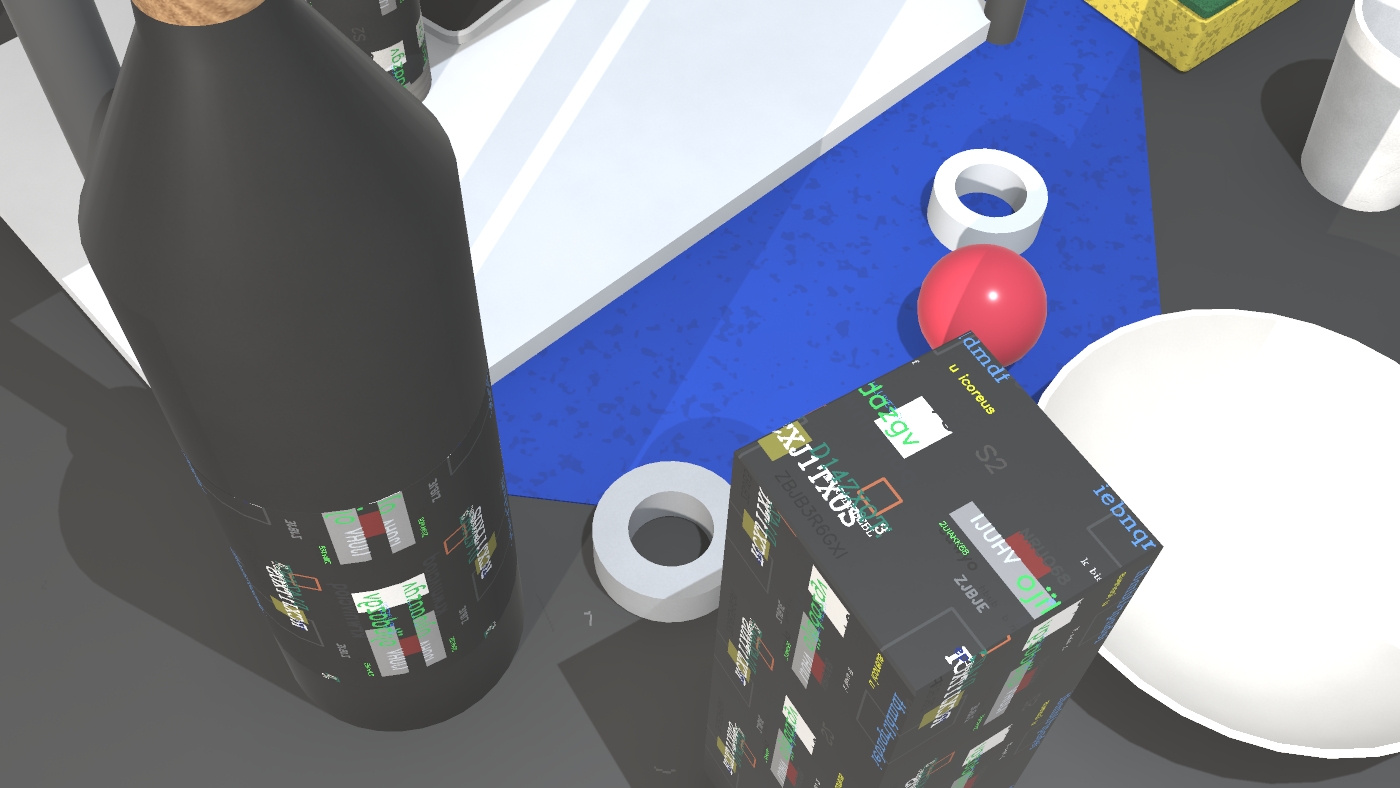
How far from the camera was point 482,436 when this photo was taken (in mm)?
409

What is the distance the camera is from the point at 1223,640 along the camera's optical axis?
532 mm

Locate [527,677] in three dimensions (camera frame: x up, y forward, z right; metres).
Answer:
(-0.103, 0.520, -0.062)

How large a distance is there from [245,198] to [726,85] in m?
0.405

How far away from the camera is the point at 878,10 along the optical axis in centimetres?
71.1

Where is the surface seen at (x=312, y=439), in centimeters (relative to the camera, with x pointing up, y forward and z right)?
(-1.1, 35.1, -9.5)

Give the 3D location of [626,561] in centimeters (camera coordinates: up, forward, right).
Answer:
(-6.1, 52.5, -2.7)

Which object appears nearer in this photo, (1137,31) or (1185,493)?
(1185,493)

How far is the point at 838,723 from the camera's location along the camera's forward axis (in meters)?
0.350

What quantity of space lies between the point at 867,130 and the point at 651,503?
235mm

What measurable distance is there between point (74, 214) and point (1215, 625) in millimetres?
497

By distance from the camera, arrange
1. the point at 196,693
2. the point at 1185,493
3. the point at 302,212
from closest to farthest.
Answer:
1. the point at 302,212
2. the point at 196,693
3. the point at 1185,493

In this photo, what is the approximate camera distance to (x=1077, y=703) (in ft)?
1.710

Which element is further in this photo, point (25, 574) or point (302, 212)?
point (25, 574)

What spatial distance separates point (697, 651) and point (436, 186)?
24.9cm

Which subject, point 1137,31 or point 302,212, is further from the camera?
point 1137,31

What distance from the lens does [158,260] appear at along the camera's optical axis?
310 millimetres

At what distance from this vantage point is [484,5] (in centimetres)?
69.1

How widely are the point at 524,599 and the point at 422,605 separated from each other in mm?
103

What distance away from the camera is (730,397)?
0.591 meters

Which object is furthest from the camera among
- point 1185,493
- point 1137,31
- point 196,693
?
point 1137,31

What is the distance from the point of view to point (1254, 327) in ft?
1.878

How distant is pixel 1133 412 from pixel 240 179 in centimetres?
38.8
